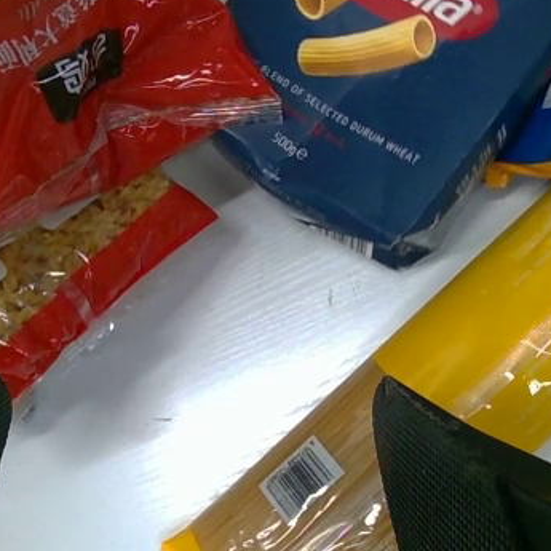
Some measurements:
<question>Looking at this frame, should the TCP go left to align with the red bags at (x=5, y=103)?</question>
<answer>Yes.</answer>
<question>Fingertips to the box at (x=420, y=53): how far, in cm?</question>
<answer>20.2 centimeters.</answer>
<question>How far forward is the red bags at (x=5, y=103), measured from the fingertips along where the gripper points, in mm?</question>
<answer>130 millimeters.</answer>
